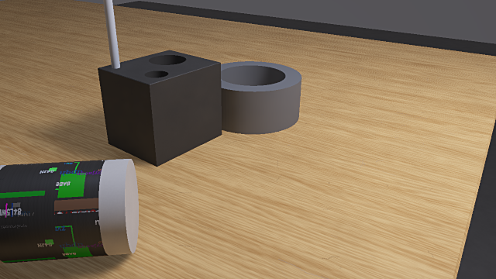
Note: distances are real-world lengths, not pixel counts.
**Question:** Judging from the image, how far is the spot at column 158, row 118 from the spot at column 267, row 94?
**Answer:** roughly 12.0 centimetres

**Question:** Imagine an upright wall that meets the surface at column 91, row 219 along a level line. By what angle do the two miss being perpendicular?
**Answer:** roughly 68 degrees

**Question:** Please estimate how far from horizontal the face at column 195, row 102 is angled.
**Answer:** roughly 90 degrees

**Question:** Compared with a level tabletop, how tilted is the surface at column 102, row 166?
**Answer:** roughly 2 degrees

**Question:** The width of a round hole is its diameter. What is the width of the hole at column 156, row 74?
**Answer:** roughly 2.1 centimetres

